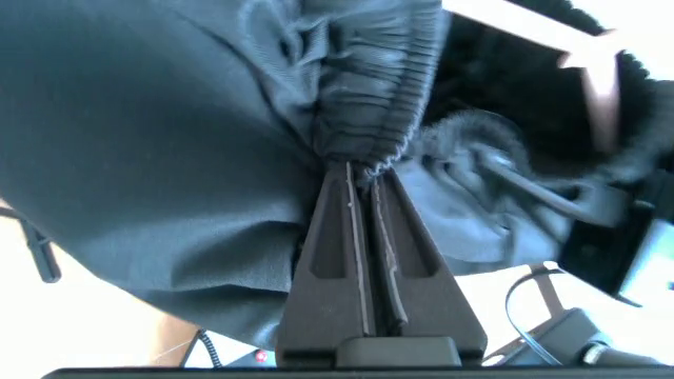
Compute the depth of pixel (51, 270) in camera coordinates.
Approximately 39.0 in.
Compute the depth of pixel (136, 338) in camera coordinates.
Approximately 39.9 in.
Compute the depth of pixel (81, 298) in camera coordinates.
Approximately 39.6 in.
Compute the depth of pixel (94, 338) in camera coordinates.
Approximately 38.7 in.
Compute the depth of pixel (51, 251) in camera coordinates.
Approximately 38.8 in.
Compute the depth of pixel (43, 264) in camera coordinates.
Approximately 38.7 in.
